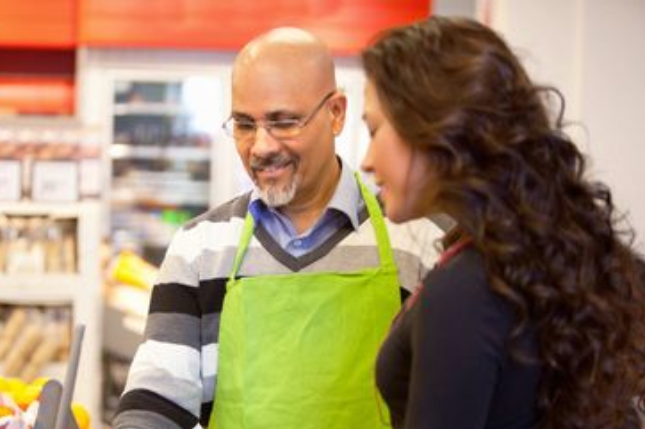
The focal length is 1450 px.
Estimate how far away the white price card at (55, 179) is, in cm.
571.5
